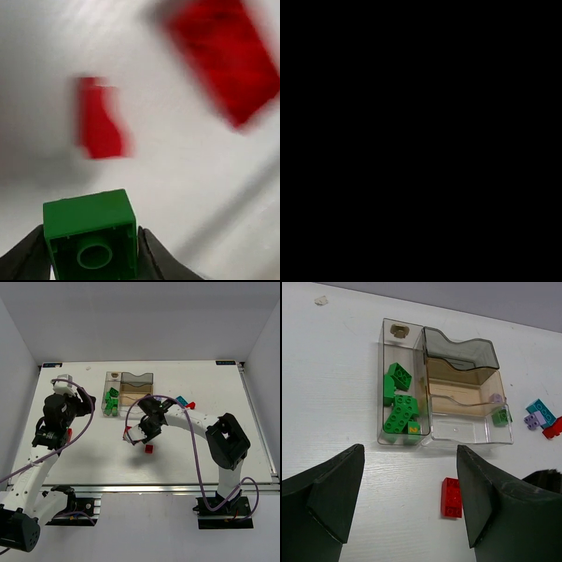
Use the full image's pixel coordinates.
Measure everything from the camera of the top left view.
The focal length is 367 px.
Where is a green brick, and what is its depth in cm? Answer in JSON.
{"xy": [89, 217], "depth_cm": 13.4}
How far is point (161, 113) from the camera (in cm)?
17.5
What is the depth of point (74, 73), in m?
0.154
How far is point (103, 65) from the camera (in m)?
0.156
